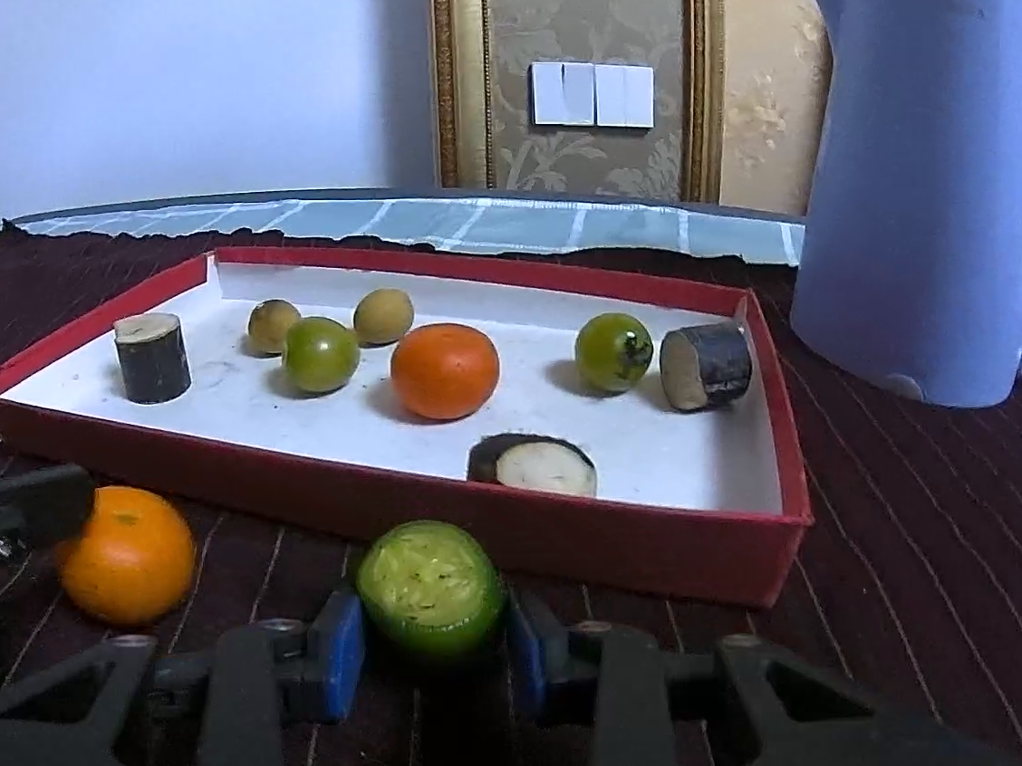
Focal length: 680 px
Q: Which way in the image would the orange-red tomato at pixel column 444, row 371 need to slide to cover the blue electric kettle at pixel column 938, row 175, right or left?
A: right
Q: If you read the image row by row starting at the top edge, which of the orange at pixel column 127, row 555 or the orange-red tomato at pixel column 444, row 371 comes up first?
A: the orange-red tomato
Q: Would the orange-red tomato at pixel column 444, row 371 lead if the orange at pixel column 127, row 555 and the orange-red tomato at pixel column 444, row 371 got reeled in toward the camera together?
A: no
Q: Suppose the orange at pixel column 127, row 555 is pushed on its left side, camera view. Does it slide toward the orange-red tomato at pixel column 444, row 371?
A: yes
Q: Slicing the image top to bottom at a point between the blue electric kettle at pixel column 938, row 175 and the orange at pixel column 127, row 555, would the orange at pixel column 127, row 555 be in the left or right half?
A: left
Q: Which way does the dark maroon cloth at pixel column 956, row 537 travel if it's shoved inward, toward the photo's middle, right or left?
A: left
